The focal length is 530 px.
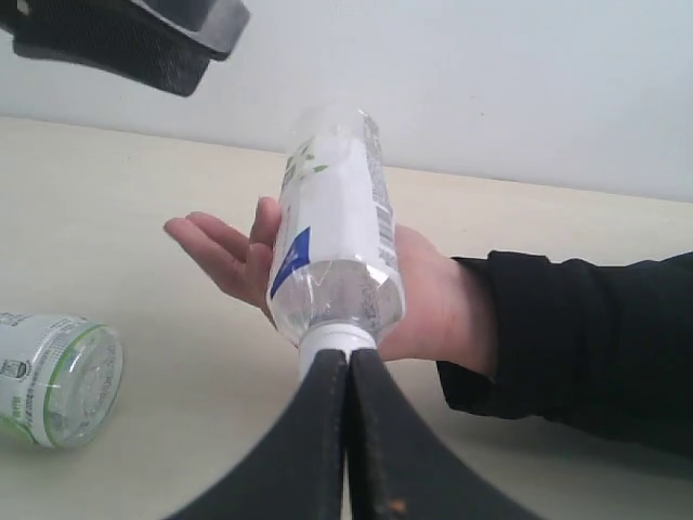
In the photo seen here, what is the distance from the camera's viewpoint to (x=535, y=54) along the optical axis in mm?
612

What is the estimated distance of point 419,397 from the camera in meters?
0.37

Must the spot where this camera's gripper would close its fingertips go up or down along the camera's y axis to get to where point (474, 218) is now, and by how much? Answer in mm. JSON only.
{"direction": "up", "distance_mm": 56}

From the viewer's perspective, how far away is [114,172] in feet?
2.02

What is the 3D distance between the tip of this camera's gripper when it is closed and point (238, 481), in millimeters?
54

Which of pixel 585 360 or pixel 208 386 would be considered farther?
pixel 208 386

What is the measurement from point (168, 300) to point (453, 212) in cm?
32.0

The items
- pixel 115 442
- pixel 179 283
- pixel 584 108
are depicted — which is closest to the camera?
pixel 115 442

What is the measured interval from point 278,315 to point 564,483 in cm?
26.1

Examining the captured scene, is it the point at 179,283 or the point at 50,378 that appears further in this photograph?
the point at 179,283

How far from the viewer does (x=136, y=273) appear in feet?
1.51

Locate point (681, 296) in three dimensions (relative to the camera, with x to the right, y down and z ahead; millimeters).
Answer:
(166, 29, 266)

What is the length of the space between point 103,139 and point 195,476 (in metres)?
0.53

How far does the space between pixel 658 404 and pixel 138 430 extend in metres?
0.29

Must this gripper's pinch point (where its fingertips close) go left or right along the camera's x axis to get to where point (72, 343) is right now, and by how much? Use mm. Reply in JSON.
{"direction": "left", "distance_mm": 142}

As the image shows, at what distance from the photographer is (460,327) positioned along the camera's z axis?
10.60 inches

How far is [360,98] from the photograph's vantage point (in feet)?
2.19

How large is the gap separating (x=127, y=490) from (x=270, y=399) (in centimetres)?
9.7

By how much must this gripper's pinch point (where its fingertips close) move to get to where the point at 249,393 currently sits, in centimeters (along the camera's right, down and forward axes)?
(-6.5, 7.0, 23.6)

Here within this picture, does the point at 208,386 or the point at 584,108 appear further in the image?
the point at 584,108

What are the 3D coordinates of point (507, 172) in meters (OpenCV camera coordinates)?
(0.210, -0.085, 0.694)

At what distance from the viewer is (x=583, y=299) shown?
0.27 metres

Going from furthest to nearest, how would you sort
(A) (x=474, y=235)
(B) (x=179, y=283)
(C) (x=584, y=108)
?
(C) (x=584, y=108)
(A) (x=474, y=235)
(B) (x=179, y=283)

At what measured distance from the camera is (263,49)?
25.68 inches

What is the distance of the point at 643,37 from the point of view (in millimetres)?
585

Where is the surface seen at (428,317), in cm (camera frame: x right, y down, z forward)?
(4.0, 3.9, 25.9)

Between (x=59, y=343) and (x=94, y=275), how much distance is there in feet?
0.63
